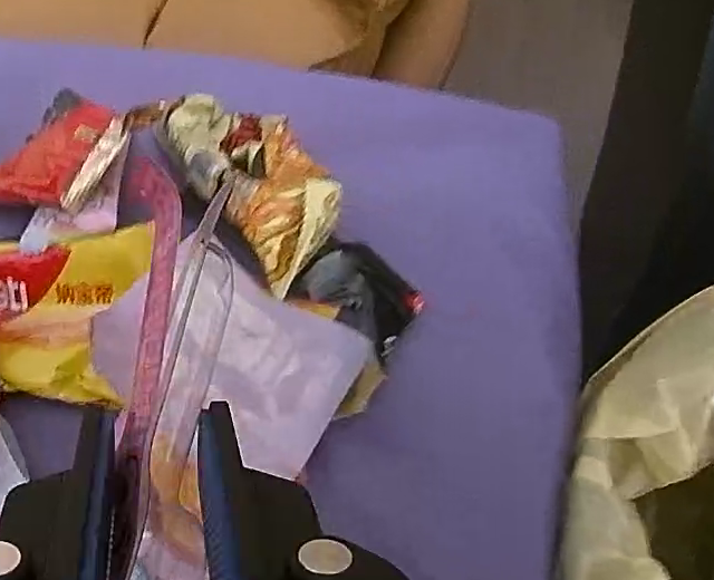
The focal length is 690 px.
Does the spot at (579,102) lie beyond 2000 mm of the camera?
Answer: Nope
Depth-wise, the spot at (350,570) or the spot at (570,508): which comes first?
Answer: Of the spot at (350,570) and the spot at (570,508), the one in front from the camera's view is the spot at (350,570).
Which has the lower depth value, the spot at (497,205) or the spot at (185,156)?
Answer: When the spot at (497,205) and the spot at (185,156) are compared by distance to the camera, the closer is the spot at (185,156).
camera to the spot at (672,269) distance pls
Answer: From the lens, the spot at (672,269) is about 546 mm away.
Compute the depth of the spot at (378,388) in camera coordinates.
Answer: From the viewpoint of this photo, the spot at (378,388) is 238 mm away.
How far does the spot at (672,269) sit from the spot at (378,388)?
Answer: The real-world distance between the spot at (378,388) and the spot at (672,269) is approximately 409 mm.
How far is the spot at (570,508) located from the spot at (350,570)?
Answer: From the spot at (570,508) to the spot at (350,570) it is 147 mm.
